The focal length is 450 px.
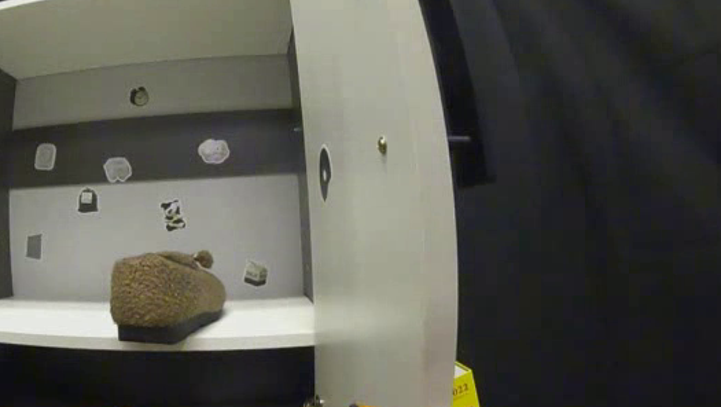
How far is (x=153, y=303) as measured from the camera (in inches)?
12.77

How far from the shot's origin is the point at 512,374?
35.64 inches

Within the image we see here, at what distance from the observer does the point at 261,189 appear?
71.7cm

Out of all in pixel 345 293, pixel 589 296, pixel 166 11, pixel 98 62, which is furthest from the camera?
pixel 589 296

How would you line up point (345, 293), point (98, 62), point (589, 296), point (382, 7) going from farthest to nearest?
point (589, 296) > point (98, 62) > point (345, 293) > point (382, 7)

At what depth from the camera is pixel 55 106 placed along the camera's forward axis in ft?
2.034

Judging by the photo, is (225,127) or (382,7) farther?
(225,127)

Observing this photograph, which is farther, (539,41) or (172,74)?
(539,41)

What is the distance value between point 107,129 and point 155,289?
470 mm

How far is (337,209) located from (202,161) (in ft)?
1.550

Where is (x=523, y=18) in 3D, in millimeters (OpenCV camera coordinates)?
(452, -517, 979)

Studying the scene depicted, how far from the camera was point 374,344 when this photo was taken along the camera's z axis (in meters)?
0.225

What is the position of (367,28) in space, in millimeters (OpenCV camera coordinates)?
(8, -100, 207)

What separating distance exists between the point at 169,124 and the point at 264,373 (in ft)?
1.656

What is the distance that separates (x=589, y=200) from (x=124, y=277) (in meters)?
0.899

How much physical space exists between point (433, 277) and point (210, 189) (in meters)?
0.597

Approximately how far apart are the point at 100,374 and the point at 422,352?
67.4 cm

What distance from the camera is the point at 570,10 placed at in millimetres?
863

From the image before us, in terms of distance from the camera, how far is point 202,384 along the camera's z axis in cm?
62.8

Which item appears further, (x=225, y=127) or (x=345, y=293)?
(x=225, y=127)

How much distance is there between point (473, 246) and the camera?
910mm

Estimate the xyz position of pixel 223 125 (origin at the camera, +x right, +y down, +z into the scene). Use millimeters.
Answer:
(-229, -152, 706)

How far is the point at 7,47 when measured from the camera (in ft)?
1.488
